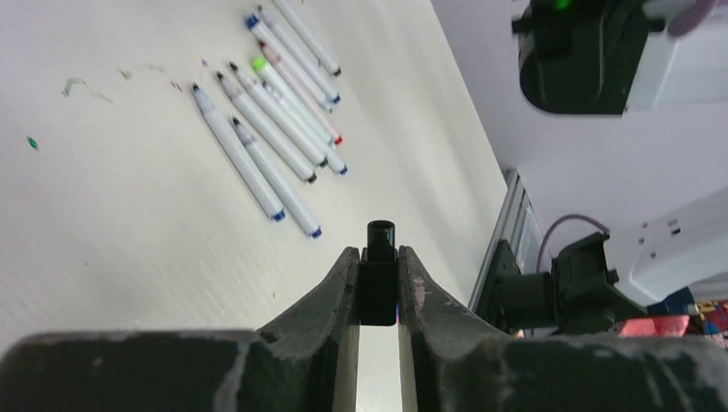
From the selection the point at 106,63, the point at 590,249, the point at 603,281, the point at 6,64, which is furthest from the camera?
the point at 590,249

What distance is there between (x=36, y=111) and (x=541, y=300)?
1.442 feet

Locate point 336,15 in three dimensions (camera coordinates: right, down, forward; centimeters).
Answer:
(-2.3, -16.6, 36.2)

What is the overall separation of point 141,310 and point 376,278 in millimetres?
114

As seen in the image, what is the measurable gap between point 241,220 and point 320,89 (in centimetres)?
12.5

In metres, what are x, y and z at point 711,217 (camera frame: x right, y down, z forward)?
(0.288, 0.009, 0.328)

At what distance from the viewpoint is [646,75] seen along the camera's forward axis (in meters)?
0.233

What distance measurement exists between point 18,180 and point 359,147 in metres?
0.224

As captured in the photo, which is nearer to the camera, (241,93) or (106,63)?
(106,63)

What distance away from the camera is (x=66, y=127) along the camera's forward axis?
174 millimetres

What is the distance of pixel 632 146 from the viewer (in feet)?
2.053

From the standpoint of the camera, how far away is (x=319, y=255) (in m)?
0.275

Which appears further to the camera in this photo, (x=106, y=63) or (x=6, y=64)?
(x=106, y=63)

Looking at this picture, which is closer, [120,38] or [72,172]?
[72,172]

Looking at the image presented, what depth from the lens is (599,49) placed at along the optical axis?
218 mm

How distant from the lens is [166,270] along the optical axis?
0.634 feet

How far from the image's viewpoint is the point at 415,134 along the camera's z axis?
0.432 m

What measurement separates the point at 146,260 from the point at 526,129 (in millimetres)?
630

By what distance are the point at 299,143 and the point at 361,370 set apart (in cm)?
15.6

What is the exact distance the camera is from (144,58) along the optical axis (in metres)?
0.209

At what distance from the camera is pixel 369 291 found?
0.126m

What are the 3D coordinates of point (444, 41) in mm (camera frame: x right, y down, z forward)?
(113, -232, 577)

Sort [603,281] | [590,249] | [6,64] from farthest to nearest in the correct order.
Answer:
[590,249]
[603,281]
[6,64]
